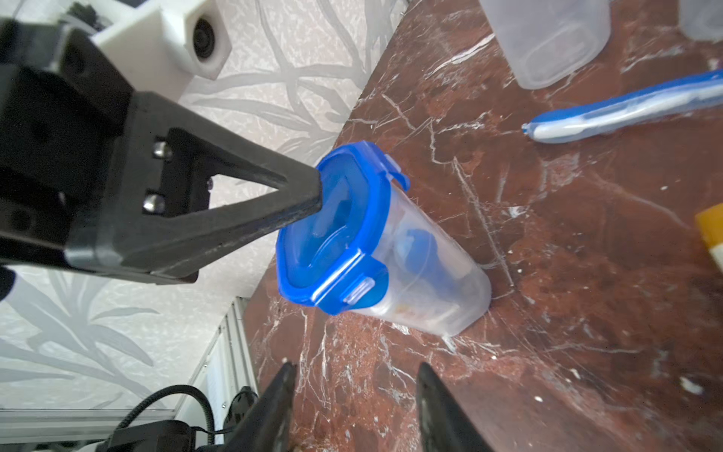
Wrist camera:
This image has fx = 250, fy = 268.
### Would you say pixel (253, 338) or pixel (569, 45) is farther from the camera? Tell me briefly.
Pixel (253, 338).

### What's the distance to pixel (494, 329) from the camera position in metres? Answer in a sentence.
Pixel (494, 329) sits about 0.188 m away.

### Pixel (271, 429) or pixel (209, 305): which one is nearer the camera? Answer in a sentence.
It looks like pixel (271, 429) is nearer.

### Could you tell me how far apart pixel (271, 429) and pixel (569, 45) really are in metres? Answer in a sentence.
It's about 0.296 m.

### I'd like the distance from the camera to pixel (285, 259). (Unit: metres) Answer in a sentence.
The depth is 0.143 m.

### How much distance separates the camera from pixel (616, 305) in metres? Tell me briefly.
0.148 m, roughly.

